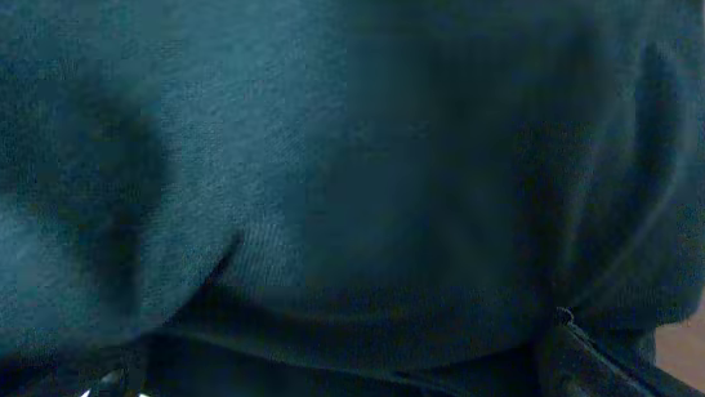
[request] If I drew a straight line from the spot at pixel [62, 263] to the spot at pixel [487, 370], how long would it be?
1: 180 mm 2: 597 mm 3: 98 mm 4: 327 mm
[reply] 3
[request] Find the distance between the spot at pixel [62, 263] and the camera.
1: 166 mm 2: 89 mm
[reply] 2
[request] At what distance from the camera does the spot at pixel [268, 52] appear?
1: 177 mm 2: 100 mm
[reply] 2
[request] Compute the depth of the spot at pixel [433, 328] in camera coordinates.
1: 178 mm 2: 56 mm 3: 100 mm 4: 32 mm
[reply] 3
